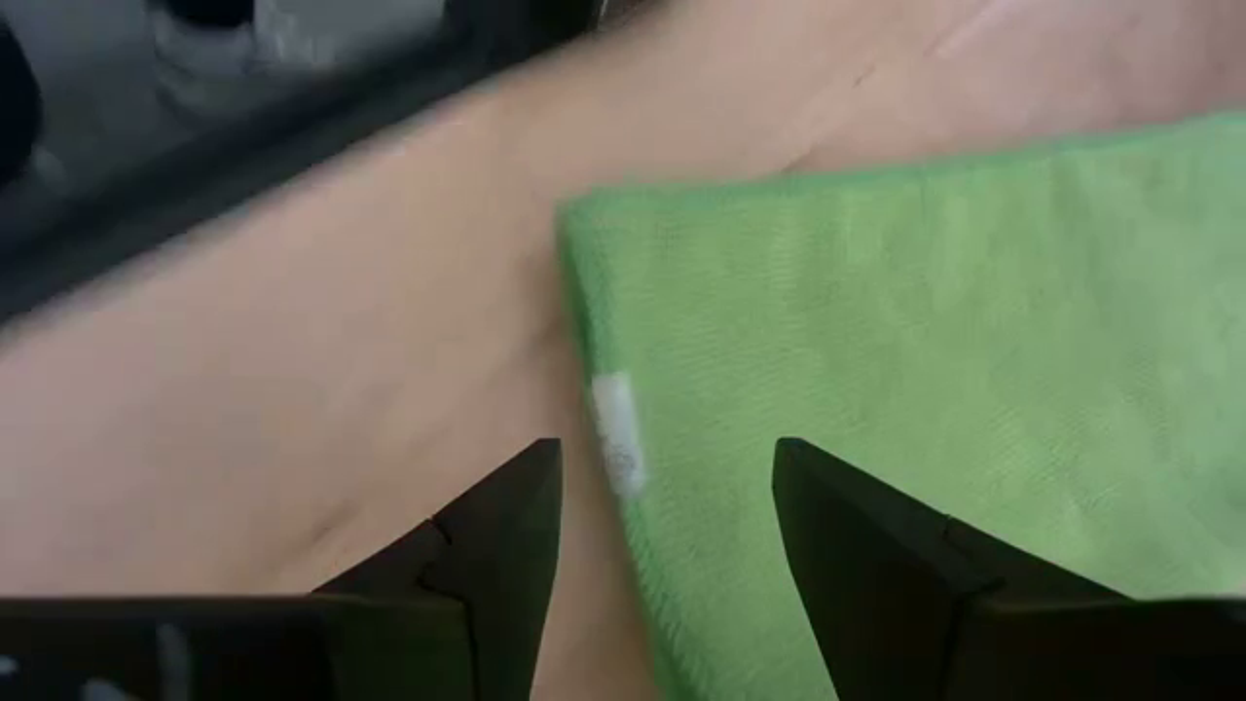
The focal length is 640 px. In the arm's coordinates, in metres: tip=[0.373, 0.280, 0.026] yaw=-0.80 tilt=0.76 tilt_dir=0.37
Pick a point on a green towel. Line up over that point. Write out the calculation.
Green towel: pixel (962, 318)
Going straight down, the gripper lands at: (630, 479)
Error right in the picture ≈ 0.103 m
Error up in the picture ≈ 0.051 m
Picture right, in the arm's axes = (cos(yaw), sin(yaw)) = (cos(-0.80), sin(-0.80)) = (0.697, -0.717)
Picture up, in the arm's axes = (-sin(yaw), cos(yaw)) = (0.717, 0.697)
Move = error right × picture right + error up × picture up = 0.103 × (0.697, -0.717) + 0.051 × (0.717, 0.697) = (0.108, -0.038) m
Goal = tip + move = (0.373, 0.280) + (0.108, -0.038) = (0.481, 0.242) m
Distance to move = √(0.108² + (-0.038)²) = 0.114 m
Already lined up (within 0.02 m)? 0.114 ≥ 0.02, so no
